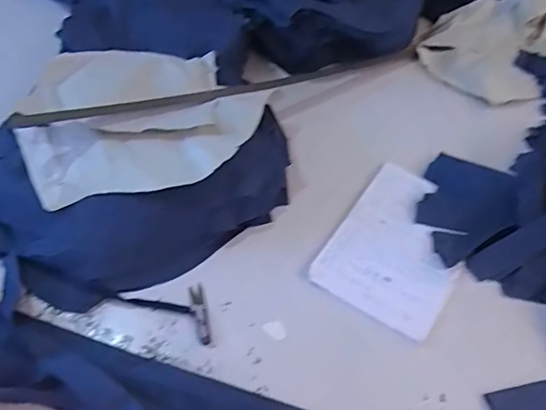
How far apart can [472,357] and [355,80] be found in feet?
2.07

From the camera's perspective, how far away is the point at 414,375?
704 millimetres

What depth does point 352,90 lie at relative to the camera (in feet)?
3.51

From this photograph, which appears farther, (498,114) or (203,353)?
(498,114)

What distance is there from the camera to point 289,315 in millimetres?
763

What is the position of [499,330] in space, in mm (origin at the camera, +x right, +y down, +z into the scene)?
(349, 194, 755)

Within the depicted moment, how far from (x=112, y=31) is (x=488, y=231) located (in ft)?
2.95

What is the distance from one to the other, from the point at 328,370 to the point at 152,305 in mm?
288

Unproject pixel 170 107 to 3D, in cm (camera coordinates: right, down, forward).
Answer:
(-18.9, -17.9, 90.2)

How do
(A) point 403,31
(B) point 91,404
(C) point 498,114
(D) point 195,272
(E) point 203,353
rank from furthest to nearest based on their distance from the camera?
(A) point 403,31
(C) point 498,114
(D) point 195,272
(E) point 203,353
(B) point 91,404

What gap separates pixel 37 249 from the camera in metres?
0.81

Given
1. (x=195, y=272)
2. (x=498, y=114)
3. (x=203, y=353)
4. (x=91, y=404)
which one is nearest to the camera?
(x=91, y=404)

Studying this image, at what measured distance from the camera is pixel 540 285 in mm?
785

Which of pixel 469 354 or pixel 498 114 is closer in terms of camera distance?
pixel 469 354

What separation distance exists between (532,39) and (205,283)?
1005 millimetres

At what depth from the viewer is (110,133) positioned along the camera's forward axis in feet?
2.76

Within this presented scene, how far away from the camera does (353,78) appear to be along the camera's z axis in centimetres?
108.8

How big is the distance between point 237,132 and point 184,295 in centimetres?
28.6

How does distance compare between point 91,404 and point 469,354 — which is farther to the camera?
point 469,354

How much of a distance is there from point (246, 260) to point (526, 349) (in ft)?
1.49

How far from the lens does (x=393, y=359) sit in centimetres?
71.4

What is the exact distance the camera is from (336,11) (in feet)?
3.42

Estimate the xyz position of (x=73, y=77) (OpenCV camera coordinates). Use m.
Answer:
(-0.371, -0.237, 0.913)
